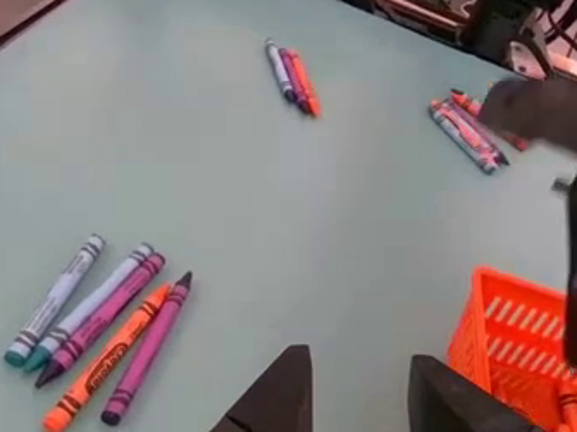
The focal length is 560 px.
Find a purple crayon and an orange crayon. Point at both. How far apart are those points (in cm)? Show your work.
Purple crayon: at (130, 382), depth: about 24.4 cm
Orange crayon: at (61, 415), depth: about 22.8 cm
Difference across the image: about 2.5 cm
Depth difference = 24.4 - 22.8 = 1.6 cm
Distance = sqrt(difference across the image^2 + depth difference^2) = sqrt(2.5^2 + 1.6^2) = 3.0 cm
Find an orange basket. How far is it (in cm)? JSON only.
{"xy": [505, 346], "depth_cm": 31.0}
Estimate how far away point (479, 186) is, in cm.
44.1
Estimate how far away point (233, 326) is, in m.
0.288
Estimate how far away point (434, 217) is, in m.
0.399
